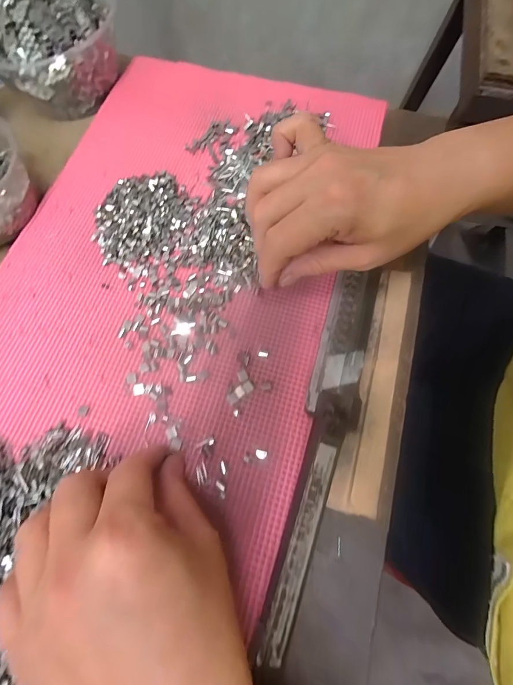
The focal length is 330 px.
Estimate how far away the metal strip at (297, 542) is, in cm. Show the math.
Opposite edges: (331, 445), (266, 667)
Actual size ≈ 13.0 cm
Size in the image = √((331 − 266)² + (667 − 445)²) = 231 px
Distance from the camera = focal length × actual size ÷ size in the image = 330 × 13.0 ÷ 231 = 18.6 cm
